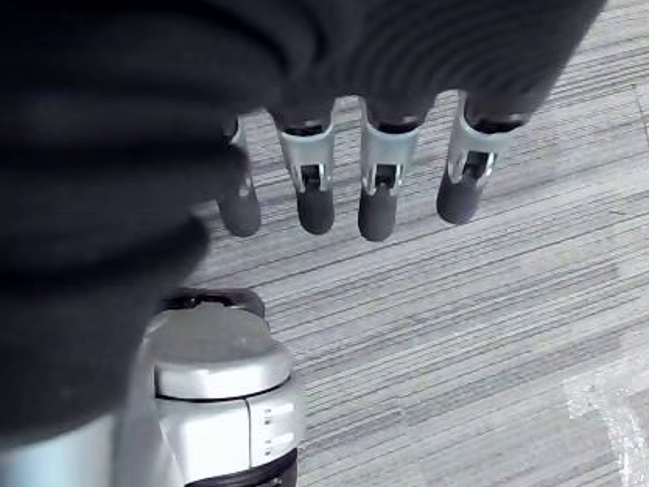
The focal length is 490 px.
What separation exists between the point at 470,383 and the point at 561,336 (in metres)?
0.14

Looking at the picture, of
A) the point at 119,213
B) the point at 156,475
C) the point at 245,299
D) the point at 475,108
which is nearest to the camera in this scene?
the point at 119,213

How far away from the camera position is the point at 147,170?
0.06 m

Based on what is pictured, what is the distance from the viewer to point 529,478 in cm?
64.0

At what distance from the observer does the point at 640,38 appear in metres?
0.69

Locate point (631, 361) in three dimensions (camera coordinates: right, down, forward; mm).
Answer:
(423, 165, 682)

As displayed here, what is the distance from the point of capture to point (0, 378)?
0.224 feet

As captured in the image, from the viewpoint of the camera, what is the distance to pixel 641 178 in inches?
27.42

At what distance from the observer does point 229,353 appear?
0.30 m

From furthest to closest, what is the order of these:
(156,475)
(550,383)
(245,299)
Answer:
1. (550,383)
2. (245,299)
3. (156,475)

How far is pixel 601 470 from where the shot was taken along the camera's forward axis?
0.66 meters

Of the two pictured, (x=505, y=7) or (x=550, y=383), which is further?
(x=550, y=383)

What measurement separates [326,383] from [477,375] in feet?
0.66

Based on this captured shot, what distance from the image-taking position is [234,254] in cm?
56.3

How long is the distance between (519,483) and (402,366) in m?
0.23

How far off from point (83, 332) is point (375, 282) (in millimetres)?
550

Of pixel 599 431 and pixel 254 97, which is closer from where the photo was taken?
pixel 254 97

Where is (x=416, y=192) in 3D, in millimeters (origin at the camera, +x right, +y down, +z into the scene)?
(113, -62, 617)

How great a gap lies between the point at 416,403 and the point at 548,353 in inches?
7.71

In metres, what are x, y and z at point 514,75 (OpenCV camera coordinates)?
(0.033, -0.029, 0.091)

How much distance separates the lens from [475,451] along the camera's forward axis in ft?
2.05

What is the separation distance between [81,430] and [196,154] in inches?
2.07

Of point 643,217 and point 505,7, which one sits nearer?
point 505,7
